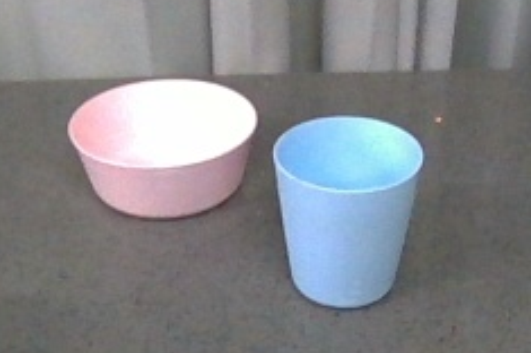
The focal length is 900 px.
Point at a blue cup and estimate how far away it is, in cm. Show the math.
Pixel: (346, 170)
Edges: (347, 118), (347, 306)
Apparent size = 306 - 118 = 188 px
Physical size ≈ 10.4 cm
Depth = focal length · physical size / apparent size = 900 · 10.4 / 188 = 49.8 cm
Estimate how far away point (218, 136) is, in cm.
61.9
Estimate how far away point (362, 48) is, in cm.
73.4
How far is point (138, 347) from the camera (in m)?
0.465
